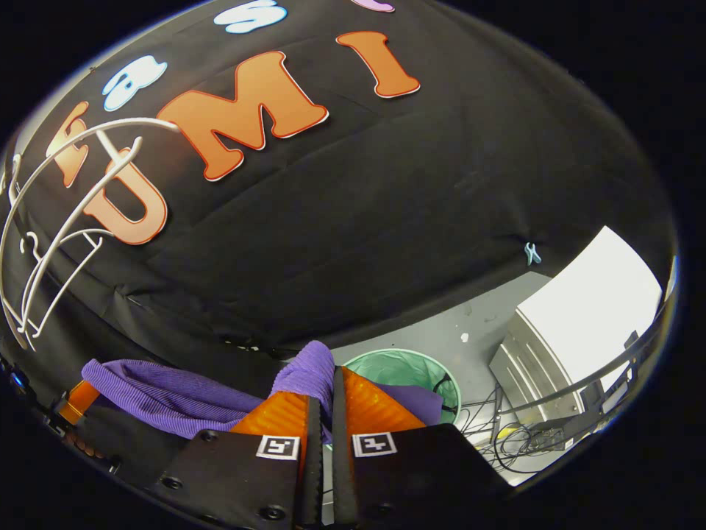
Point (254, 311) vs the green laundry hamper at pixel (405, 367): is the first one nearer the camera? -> No
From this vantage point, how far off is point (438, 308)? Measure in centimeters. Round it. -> 112
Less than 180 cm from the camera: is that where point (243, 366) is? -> Yes
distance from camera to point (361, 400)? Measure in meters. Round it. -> 0.10
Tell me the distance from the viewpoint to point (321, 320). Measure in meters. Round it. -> 0.99
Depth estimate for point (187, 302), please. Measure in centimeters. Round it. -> 73
